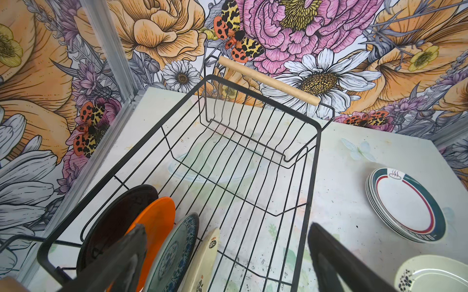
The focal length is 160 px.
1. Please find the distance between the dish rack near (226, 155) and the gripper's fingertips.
Around 38.9 centimetres to the dish rack near (226, 155).
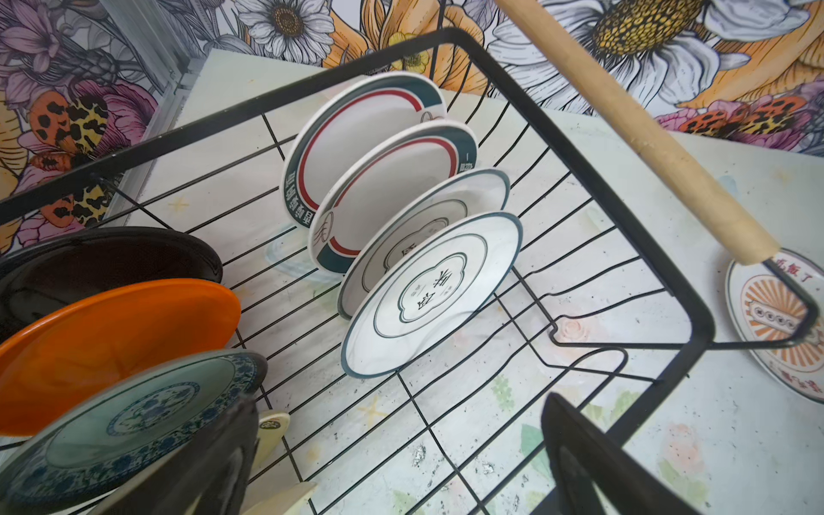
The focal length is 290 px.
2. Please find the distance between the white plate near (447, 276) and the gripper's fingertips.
Around 16.2 centimetres to the white plate near (447, 276).
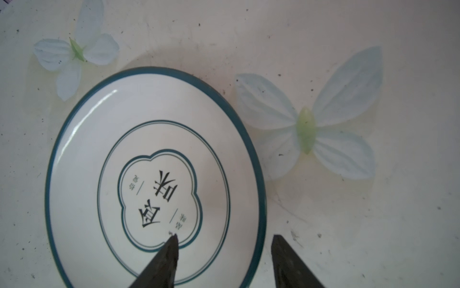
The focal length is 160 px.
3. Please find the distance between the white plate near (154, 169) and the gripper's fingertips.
Around 8.3 centimetres to the white plate near (154, 169).
